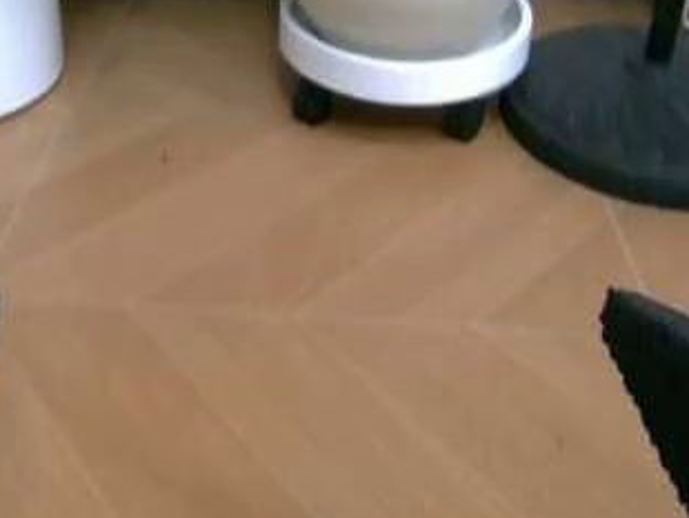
d(point 267,419, point 365,214) (meters): 0.333
point 465,132 ↔ point 16,152 distance (meters): 0.700
direct distance point 25,165–point 54,216 (meters): 0.137
depth reading for point 267,419 (meters): 0.737
point 16,152 vs point 367,276 closest: point 367,276
far object point 54,216 vs point 465,132: point 465,132
range to point 25,165 (meters): 1.045
